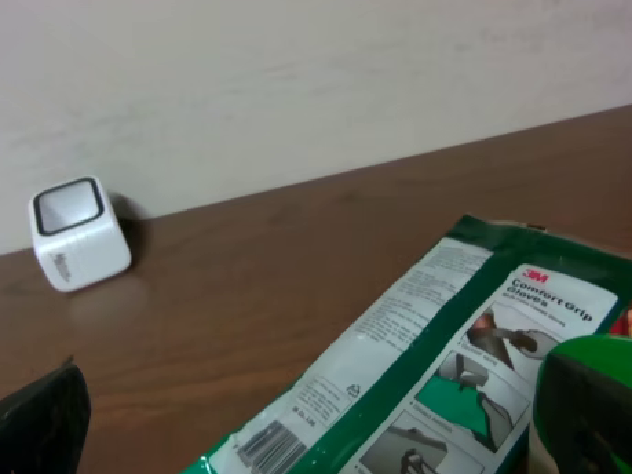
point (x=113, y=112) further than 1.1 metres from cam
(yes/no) no
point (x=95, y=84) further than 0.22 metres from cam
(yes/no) yes
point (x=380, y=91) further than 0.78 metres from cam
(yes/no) no
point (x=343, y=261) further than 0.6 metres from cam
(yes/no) no
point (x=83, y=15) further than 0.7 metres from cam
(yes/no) no
